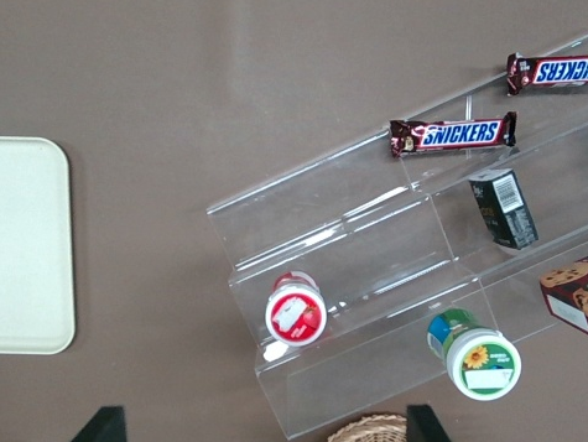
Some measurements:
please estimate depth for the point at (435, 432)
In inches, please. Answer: 4.7 in
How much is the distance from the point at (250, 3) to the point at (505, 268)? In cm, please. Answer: 39.5 cm
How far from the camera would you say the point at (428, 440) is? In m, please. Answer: 0.116 m
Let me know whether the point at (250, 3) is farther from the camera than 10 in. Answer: Yep
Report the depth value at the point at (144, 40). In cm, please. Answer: 56.6 cm
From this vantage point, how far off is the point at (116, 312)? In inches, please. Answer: 23.4 in
